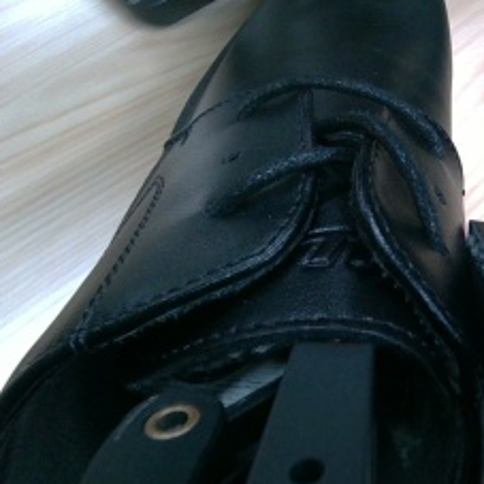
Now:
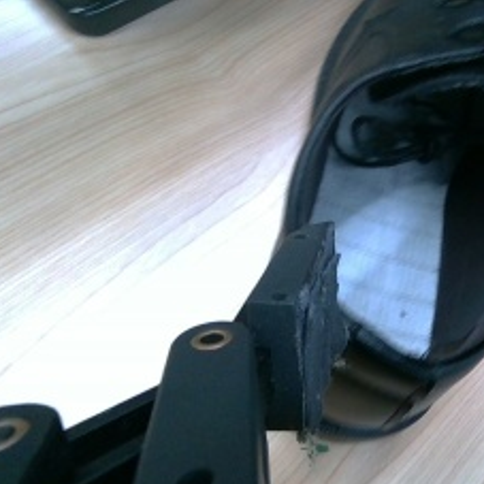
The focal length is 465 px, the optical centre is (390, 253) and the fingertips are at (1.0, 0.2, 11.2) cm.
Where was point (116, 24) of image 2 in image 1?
[181, 14]
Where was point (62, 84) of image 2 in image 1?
[129, 80]
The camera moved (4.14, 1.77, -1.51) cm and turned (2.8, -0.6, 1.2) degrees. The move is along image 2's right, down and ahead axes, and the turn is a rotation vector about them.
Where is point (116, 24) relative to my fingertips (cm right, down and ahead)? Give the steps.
Same point in image 1: (181, 14)
Lens distortion: small
Without the rotation = (181, 14) rotated by (-2.8, 0.6, -1.2) degrees = (187, 47)
Shift in x = 187 - 116 = 71 px
Pixels from centre = 187 - 390 = -203 px
Depth = (focal length × move right - pixels from centre × move ahead) / shift = (465 × 4.14 - (-203) × (-1.51)) / 71 = (1925.1 - 306.53) / 71 = 1618.57 / 71 = 22.8 cm
Right of the camera ≈ -13.6 cm
Down from the camera ≈ -11.4 cm
Offset = (right, down, depth) - fingertips = (-13.6, -11.4, 22.8) - (1.0, 0.2, 11.2) = (-14.6, -11.6, 11.6) cm
Would closing now pinch that exact spot? no
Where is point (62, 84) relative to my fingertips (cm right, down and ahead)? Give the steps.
Same point in image 1: (129, 80)
Lens distortion: small
Without the rotation = (129, 80) rotated by (-2.8, 0.6, -1.2) degrees = (136, 112)
Shift in x = 136 - 62 = 74 px
Pixels from centre = 136 - 390 = -254 px
Depth = (focal length × move right - pixels from centre × move ahead) / shift = (465 × 4.14 - (-254) × (-1.51)) / 74 = (1925.1 - 383.54) / 74 = 1541.56 / 74 = 20.8 cm
Right of the camera ≈ -14.8 cm
Down from the camera ≈ -7.7 cm
Offset = (right, down, depth) - fingertips = (-14.8, -7.7, 20.8) - (1.0, 0.2, 11.2) = (-15.8, -7.9, 9.6) cm
Would closing now pinch that exact spot? no
